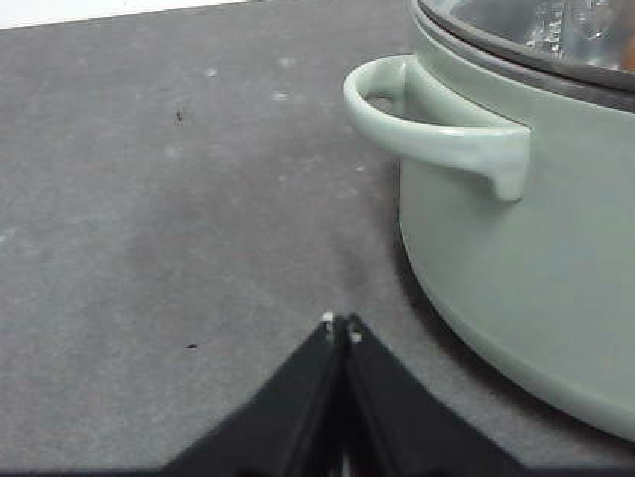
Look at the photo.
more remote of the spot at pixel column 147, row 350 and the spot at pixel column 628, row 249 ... The spot at pixel column 147, row 350
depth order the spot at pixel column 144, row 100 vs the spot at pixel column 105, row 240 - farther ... The spot at pixel column 144, row 100
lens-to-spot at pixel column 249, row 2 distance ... 736 mm
